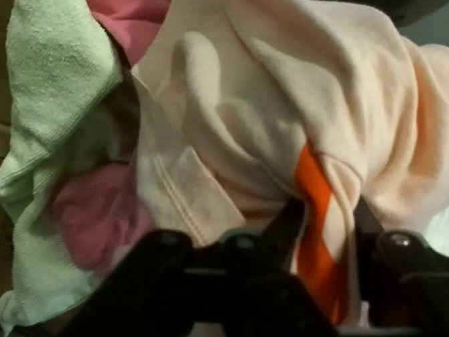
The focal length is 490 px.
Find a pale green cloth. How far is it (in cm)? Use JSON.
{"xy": [64, 67], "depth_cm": 35.3}
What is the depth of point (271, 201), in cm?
16.7
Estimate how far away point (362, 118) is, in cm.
15.6
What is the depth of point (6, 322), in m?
0.461
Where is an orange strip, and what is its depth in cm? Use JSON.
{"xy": [324, 273], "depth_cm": 10.5}
